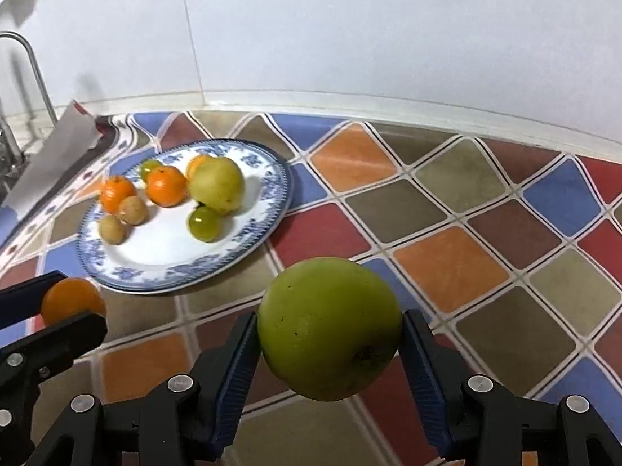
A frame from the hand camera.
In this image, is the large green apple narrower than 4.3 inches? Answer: yes
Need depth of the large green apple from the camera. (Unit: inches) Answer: 3.8 inches
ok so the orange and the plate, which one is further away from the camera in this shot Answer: the plate
